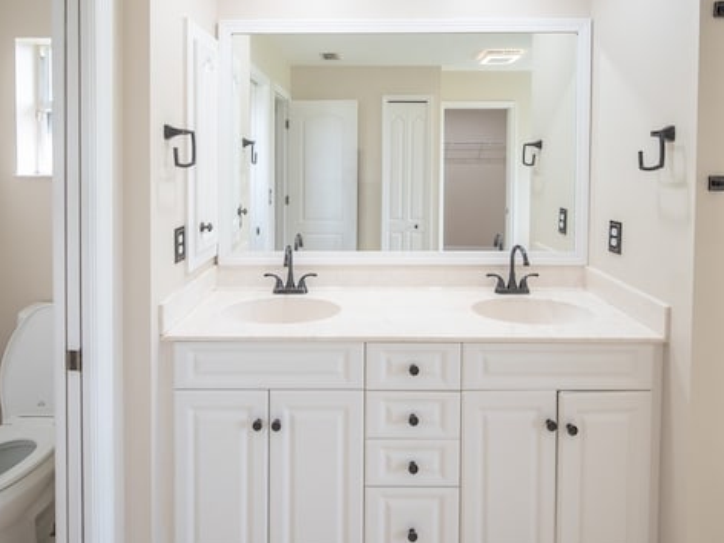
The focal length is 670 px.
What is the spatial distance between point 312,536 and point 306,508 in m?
0.09

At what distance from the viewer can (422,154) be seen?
2.72 meters

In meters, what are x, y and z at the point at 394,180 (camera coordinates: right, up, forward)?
(0.13, 0.37, 2.74)

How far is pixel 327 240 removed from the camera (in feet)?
8.92

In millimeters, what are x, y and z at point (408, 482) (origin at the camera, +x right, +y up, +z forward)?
(140, -633, 2018)

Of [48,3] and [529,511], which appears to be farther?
[48,3]

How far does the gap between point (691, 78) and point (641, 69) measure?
0.35 m

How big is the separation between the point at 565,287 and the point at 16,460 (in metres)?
2.10

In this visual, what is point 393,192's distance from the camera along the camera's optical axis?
8.98ft

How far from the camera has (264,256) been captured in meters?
2.69

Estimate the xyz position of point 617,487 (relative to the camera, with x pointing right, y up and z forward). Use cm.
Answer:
(77, -65, 202)

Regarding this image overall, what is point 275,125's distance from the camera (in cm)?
270

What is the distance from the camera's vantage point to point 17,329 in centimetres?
235

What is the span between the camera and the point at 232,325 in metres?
2.09

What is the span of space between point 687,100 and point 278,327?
1330 mm

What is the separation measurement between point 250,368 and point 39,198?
3.99 feet

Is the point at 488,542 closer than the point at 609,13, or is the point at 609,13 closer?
the point at 488,542

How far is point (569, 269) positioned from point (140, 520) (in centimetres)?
180

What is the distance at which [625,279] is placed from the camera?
7.54ft

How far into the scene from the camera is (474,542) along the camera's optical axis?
203cm
